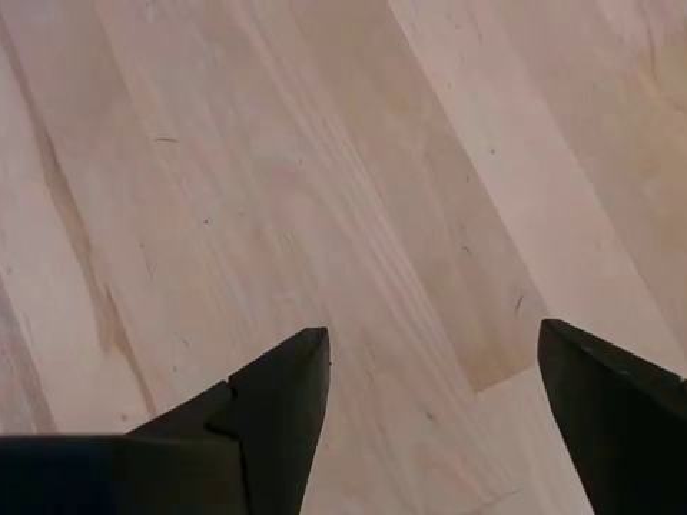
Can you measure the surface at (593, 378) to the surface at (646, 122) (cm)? 19.1
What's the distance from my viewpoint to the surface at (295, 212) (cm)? 23.1
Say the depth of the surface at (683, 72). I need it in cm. 21.3
